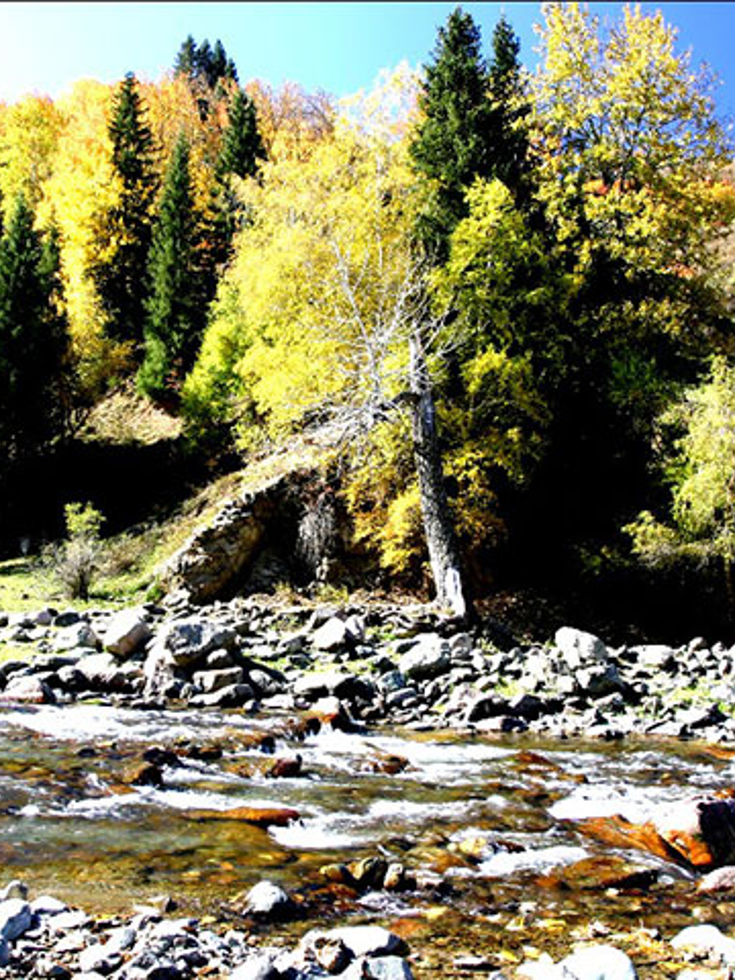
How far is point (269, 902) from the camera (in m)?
4.672
